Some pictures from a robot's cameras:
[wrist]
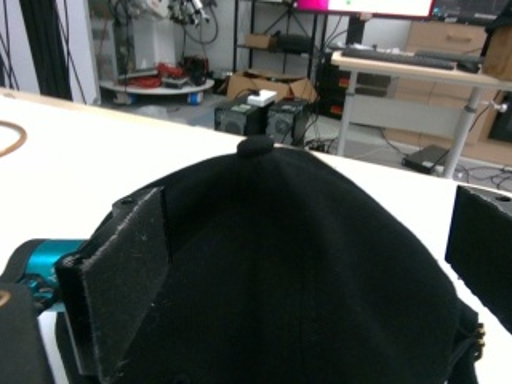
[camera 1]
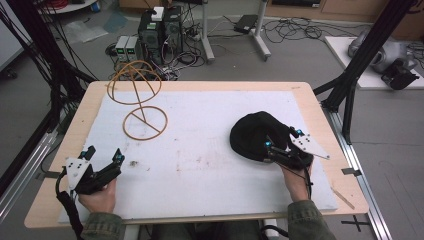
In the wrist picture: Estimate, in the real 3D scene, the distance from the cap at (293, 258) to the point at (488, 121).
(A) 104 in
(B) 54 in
(A)
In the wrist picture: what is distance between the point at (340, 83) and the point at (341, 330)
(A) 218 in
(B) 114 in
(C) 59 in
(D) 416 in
(B)
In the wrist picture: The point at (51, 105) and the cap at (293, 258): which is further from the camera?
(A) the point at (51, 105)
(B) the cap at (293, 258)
(A)
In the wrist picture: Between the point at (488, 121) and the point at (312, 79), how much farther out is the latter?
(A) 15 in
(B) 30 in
(B)
